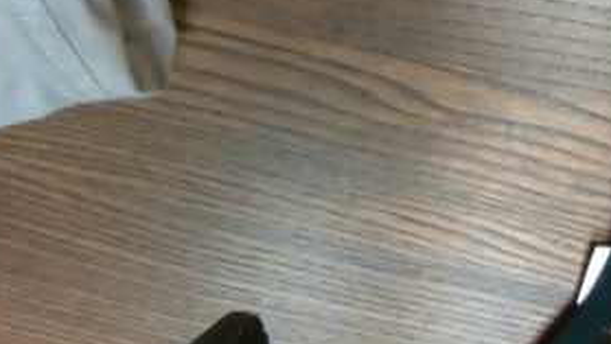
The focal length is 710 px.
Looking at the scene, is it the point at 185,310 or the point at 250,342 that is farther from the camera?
the point at 185,310

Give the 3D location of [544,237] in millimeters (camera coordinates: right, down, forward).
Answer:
(84, 24, 246)

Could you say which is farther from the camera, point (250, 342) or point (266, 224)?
point (266, 224)

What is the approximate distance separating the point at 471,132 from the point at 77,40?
122mm

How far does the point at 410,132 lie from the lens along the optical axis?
0.779ft

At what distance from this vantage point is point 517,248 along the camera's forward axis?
249 millimetres

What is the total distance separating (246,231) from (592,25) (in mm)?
139

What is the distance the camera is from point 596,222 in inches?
9.45

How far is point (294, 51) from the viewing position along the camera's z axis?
0.763 feet

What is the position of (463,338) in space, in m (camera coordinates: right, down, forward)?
(0.060, 0.063, 0.269)

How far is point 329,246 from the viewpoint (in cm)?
26.1

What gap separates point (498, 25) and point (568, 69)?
0.090ft

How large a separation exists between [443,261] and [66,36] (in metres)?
0.144

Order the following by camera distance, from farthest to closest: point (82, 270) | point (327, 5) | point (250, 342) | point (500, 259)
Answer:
point (82, 270)
point (500, 259)
point (327, 5)
point (250, 342)

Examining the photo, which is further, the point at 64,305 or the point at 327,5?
the point at 64,305

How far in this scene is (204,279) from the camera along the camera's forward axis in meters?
0.276

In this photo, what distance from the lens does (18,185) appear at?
27.1 centimetres

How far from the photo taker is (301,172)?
0.251 metres

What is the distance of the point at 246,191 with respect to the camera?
25.7 centimetres

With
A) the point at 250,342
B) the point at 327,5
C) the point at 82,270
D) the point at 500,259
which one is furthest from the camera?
the point at 82,270

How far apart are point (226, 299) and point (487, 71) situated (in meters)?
0.129

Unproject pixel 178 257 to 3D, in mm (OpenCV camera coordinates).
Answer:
(-44, 30, 274)

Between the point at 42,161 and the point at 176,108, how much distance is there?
0.173 ft
